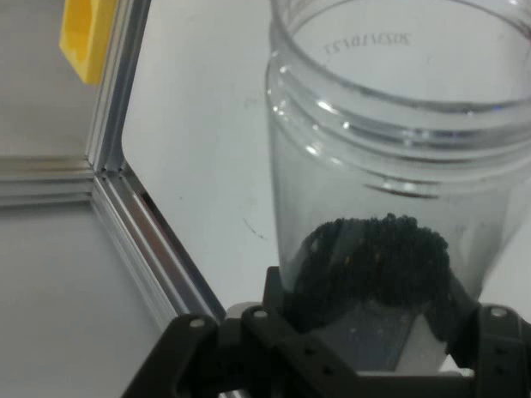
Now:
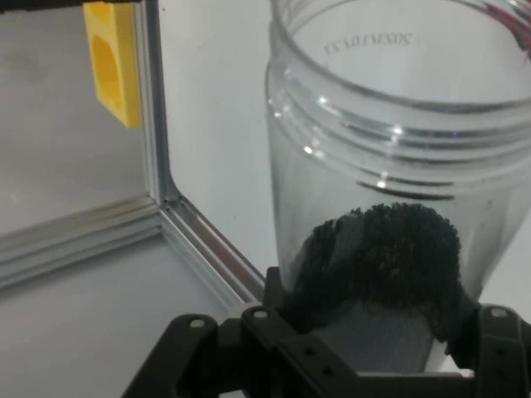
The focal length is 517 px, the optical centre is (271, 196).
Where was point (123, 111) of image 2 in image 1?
[85, 66]
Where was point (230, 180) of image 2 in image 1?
[187, 161]
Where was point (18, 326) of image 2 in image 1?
out of view
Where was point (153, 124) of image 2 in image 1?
[114, 88]
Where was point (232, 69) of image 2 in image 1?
[222, 50]
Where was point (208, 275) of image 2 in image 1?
[130, 255]
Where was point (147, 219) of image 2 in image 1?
[77, 182]
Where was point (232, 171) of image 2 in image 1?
[191, 152]
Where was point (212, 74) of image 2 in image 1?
[198, 49]
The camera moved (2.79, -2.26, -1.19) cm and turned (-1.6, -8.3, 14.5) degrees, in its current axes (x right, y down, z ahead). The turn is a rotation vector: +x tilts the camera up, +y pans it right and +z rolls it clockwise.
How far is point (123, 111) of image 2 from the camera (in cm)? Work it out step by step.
Same point in image 1: (85, 66)
Lens distortion: small
With the camera's turn undone = (85, 66) rotated by (1.6, 8.3, -14.5) degrees = (137, 96)
Parallax in y = 96 - 111 = -15 px
Pixels from centre = 96 - 196 = -100 px
Depth = (focal length × move down - pixels from centre × move ahead) / parallax = (517 × (-2.26) - (-100) × (-1.19)) / (-15) = (-1168.42 - 119) / (-15) = -1287.42 / (-15) = 85.8 cm
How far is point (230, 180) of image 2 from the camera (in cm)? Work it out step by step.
Same point in image 1: (187, 161)
Lens distortion: small
With the camera's turn undone = (187, 161) rotated by (1.6, 8.3, -14.5) degrees = (254, 160)
Parallax in x = 254 - 230 = 24 px
Pixels from centre = 254 - 271 = -17 px
Depth = (focal length × move right - pixels from centre × move ahead) / parallax = (517 × 2.79 - (-17) × (-1.19)) / 24 = (1442.43 - 20.23) / 24 = 1422.2 / 24 = 59.3 cm
